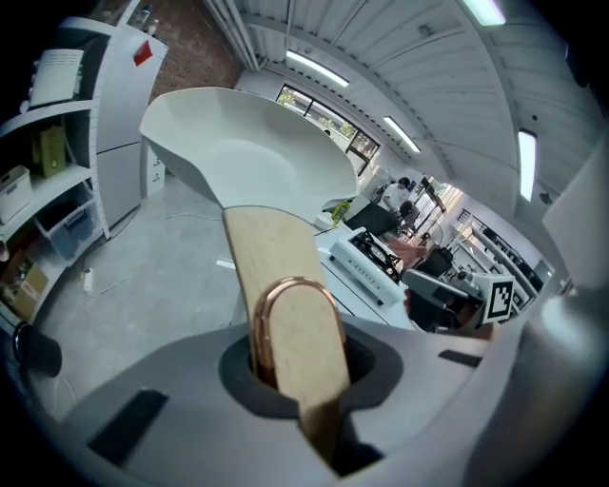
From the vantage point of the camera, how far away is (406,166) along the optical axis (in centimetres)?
403.7

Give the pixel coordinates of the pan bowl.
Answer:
[248, 161]

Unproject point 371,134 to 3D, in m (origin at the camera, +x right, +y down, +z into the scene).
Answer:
(2.018, -3.258, 3.514)

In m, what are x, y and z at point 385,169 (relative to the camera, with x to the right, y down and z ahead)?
(2.499, -2.233, 3.815)

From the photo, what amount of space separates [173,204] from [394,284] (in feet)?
6.509

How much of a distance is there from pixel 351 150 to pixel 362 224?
3.790 m

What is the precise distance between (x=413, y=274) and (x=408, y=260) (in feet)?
9.983

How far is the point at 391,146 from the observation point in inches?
142.31

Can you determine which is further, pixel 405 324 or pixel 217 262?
pixel 217 262

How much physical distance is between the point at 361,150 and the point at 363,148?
114 millimetres

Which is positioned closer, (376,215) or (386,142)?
(376,215)

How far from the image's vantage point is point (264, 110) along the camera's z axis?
19.6 centimetres

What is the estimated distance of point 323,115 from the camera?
3186 mm

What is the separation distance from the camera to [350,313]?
1.070 ft

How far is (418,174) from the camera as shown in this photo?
4.203m

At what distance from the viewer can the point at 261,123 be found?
0.203 metres

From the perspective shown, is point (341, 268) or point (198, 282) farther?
point (198, 282)

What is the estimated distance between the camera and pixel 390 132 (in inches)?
125.22
